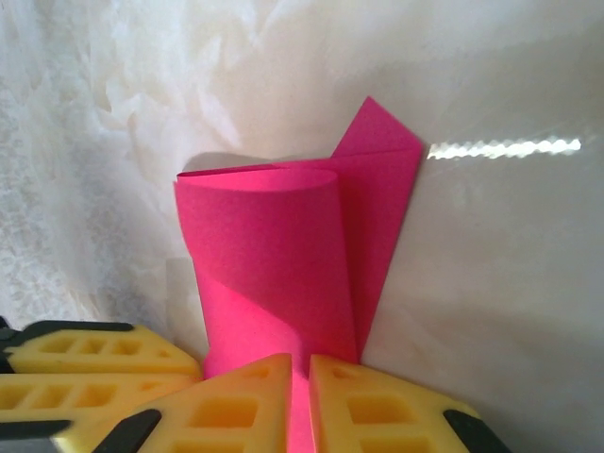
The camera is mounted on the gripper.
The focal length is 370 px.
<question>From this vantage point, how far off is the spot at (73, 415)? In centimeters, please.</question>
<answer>Looks like 10.1 centimeters.</answer>
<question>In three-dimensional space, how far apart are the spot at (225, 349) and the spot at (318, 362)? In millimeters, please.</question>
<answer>Best guess: 47 millimeters.</answer>
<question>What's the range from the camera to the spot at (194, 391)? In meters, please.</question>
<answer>0.070 meters.</answer>
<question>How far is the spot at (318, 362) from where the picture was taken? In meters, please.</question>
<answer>Roughly 0.083 meters.</answer>
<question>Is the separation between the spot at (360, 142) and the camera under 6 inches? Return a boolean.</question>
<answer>True</answer>
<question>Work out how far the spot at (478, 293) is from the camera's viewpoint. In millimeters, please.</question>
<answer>Depth: 64 millimeters.</answer>
